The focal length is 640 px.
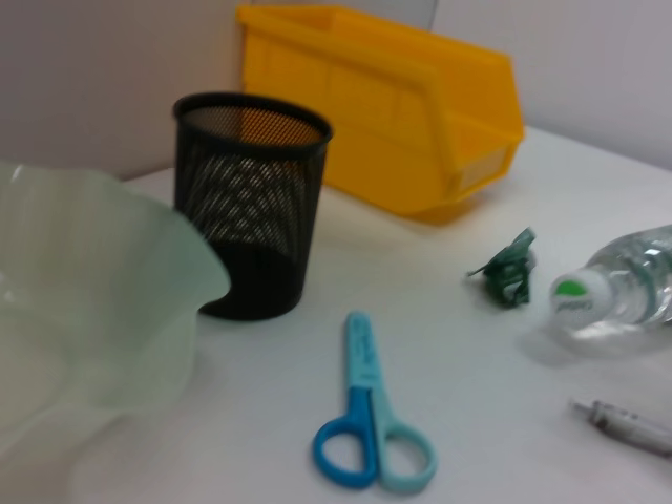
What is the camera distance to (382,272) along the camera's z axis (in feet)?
1.392

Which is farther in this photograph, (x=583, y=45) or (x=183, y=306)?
(x=583, y=45)

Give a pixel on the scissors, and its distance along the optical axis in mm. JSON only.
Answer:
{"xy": [368, 421], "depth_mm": 290}

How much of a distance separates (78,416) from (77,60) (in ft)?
0.805

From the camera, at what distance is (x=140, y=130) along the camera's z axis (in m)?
0.476

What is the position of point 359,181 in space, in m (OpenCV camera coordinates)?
(0.024, -0.059, 0.510)

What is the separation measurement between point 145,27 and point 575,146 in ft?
1.797

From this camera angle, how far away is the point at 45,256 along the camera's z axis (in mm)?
331

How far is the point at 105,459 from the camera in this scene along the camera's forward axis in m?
0.255

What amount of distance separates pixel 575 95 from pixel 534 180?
232 mm

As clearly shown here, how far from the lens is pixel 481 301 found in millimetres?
415

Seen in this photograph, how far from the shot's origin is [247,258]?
333 millimetres

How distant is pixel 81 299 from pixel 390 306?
17.5 cm

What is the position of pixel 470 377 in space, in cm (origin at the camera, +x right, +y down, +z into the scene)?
(7.6, 6.5, 34.3)

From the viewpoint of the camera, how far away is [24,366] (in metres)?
0.288

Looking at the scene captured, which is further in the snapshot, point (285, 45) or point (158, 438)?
point (285, 45)

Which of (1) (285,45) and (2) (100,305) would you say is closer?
(2) (100,305)

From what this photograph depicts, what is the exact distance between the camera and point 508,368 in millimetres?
357
